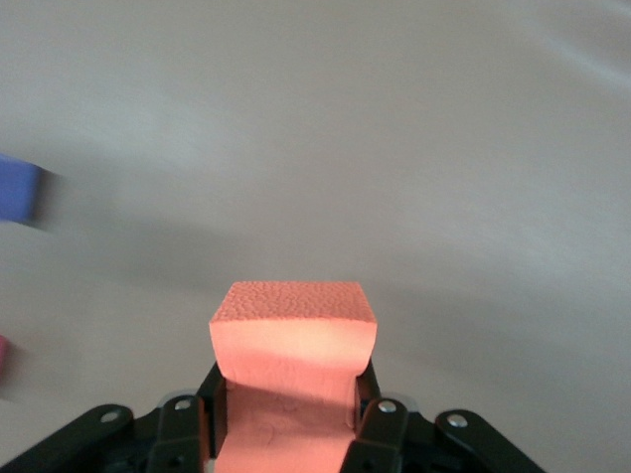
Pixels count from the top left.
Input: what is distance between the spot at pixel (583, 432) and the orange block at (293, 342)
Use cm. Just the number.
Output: 42.9
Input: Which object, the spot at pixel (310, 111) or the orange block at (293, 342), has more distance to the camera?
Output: spot at pixel (310, 111)
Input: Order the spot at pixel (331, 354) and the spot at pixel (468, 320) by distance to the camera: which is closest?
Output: spot at pixel (331, 354)
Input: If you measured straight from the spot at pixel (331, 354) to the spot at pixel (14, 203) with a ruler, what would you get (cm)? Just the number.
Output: 39.2
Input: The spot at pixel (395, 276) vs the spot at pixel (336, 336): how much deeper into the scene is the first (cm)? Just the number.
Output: 25.4
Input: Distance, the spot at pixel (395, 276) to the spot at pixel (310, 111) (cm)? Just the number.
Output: 18.6
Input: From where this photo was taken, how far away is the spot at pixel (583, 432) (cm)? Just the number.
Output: 40.0
